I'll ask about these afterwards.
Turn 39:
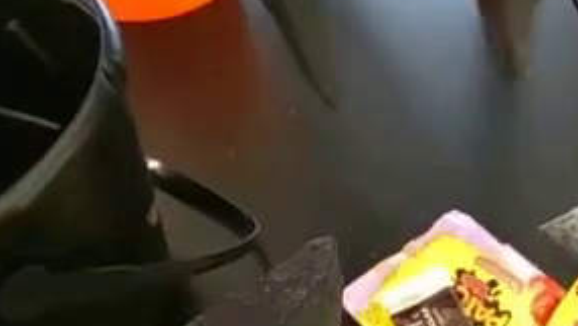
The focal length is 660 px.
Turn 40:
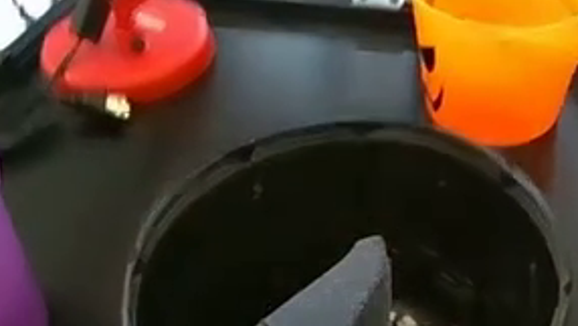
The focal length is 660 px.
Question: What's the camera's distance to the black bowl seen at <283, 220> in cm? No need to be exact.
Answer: 35 cm

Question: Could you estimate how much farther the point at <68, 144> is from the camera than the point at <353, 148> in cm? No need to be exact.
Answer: 23 cm

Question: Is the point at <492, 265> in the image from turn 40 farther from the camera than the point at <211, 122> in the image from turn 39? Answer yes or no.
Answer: no

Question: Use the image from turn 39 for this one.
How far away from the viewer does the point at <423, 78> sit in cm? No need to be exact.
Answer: 40 cm

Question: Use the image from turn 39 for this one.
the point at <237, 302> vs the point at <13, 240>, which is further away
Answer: the point at <13, 240>

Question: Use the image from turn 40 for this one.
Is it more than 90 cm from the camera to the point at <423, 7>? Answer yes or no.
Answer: no

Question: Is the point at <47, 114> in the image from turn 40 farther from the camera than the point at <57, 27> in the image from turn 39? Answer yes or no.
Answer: yes

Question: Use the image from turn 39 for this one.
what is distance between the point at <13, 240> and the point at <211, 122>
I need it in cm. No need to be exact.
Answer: 22 cm

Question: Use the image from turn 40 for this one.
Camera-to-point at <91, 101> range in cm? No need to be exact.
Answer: 56 cm

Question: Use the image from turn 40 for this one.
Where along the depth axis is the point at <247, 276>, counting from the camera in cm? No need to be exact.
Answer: 35 cm

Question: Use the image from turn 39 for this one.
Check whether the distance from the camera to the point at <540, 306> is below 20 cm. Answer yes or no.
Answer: no

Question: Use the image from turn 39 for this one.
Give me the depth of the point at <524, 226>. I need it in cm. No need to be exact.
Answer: 31 cm

